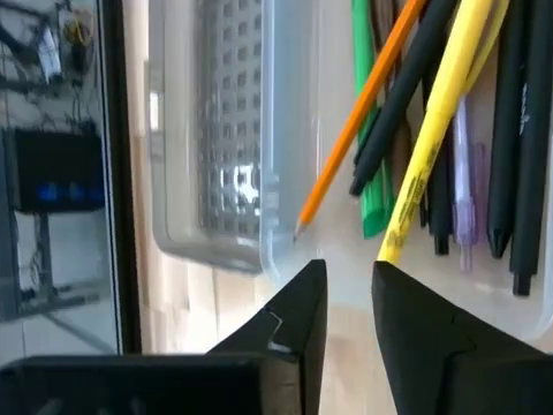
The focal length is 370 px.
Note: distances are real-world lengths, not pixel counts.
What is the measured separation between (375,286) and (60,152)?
8.617ft

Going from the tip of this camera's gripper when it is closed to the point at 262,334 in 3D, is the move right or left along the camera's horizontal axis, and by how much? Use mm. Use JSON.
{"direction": "left", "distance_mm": 24}

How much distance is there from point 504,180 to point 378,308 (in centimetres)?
8.4

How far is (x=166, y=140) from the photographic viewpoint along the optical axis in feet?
0.97

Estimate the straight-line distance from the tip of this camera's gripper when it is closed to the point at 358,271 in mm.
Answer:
95

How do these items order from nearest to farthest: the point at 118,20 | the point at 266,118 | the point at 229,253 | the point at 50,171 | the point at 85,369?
1. the point at 85,369
2. the point at 266,118
3. the point at 229,253
4. the point at 118,20
5. the point at 50,171

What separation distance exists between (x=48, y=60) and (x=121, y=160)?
293.6 centimetres

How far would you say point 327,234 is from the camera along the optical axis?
212 millimetres

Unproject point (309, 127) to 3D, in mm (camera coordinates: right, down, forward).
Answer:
(18, -43, 200)

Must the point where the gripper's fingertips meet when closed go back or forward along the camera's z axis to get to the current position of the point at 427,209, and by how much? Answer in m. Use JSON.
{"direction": "forward", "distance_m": 0.053}

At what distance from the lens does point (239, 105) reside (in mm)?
260

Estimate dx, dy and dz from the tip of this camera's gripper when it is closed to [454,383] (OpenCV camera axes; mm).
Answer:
(5, 6, -55)

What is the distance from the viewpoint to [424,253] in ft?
0.56

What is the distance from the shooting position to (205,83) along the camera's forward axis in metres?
0.28

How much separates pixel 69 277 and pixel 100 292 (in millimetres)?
339

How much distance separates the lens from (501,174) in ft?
0.44

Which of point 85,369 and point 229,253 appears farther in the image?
point 229,253

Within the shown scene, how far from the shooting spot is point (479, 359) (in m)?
0.05

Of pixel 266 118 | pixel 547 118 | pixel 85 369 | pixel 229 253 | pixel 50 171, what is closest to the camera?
pixel 85 369

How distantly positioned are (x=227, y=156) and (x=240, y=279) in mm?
89

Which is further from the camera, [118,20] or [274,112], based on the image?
[118,20]

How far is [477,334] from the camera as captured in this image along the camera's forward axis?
0.06 metres

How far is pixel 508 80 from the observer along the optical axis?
13.2 centimetres

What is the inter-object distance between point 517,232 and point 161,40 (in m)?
0.27

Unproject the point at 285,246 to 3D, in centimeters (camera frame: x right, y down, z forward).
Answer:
(0.5, 2.0, 19.8)

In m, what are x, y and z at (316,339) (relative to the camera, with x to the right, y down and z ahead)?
(0.008, 0.025, 0.069)

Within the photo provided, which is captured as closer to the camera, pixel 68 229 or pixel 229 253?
pixel 229 253
